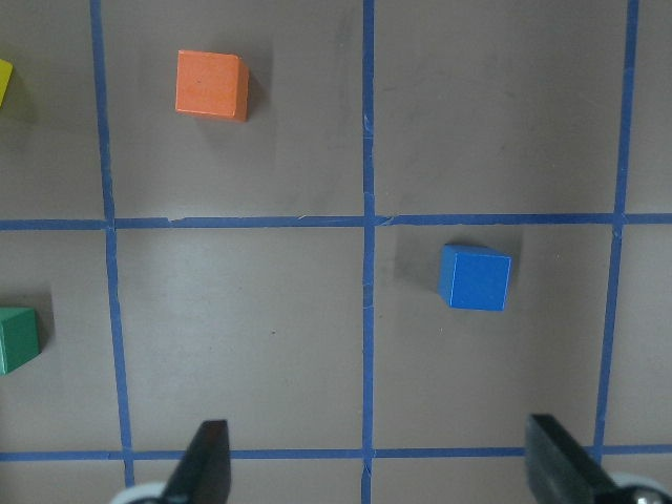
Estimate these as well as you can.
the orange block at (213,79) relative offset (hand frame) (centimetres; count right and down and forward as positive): (-11.4, -17.6, 25.0)
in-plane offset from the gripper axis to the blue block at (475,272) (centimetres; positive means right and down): (10.6, -1.6)
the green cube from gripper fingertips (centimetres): 42.5
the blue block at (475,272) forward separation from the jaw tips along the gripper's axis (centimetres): 26.5
